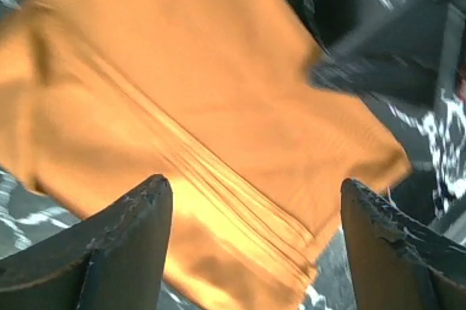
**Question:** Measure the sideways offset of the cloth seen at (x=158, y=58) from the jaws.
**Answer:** Left: 5.7 centimetres.

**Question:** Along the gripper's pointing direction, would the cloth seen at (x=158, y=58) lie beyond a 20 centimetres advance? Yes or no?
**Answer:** No.

